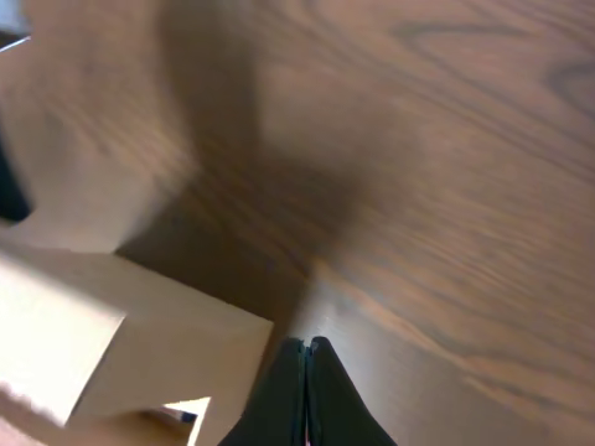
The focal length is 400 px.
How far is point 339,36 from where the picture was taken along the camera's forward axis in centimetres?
38.5

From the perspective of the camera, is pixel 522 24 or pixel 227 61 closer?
pixel 522 24

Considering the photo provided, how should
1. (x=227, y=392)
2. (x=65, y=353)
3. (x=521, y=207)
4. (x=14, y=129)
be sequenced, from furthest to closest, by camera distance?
1. (x=14, y=129)
2. (x=521, y=207)
3. (x=227, y=392)
4. (x=65, y=353)

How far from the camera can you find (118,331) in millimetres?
188

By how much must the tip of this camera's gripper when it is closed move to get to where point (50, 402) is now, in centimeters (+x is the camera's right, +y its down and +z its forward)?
(-11.0, 4.4, 8.3)

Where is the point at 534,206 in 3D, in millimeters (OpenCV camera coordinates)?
(196, -14, 325)

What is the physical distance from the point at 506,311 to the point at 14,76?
594mm

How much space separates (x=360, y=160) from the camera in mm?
367

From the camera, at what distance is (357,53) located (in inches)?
14.89

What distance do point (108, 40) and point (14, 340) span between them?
386 mm

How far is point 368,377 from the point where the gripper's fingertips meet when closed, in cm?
27.6

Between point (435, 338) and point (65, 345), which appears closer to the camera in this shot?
point (65, 345)

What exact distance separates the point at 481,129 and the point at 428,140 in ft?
0.148

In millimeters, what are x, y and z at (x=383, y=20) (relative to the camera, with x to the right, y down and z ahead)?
(82, -191, 375)

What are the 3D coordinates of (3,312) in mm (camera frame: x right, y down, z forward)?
(-138, 42, 189)

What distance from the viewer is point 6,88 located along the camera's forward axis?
0.489 meters

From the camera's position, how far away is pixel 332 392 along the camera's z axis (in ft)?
0.232

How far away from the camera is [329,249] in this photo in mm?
366

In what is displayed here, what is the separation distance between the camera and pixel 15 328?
7.36 inches

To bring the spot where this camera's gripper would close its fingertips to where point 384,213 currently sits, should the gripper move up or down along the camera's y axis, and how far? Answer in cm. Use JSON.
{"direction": "up", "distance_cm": 4.3}

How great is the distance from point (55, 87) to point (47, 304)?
38.0 cm

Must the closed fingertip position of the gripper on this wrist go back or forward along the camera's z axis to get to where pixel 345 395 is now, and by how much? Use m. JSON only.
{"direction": "back", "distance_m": 0.024}

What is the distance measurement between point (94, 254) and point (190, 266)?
9.3cm

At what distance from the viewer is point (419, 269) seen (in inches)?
13.54

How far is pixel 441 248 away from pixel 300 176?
14.3cm

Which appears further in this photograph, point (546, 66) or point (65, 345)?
point (546, 66)

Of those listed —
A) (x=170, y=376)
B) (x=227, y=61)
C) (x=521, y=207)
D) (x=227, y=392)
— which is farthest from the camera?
(x=227, y=61)
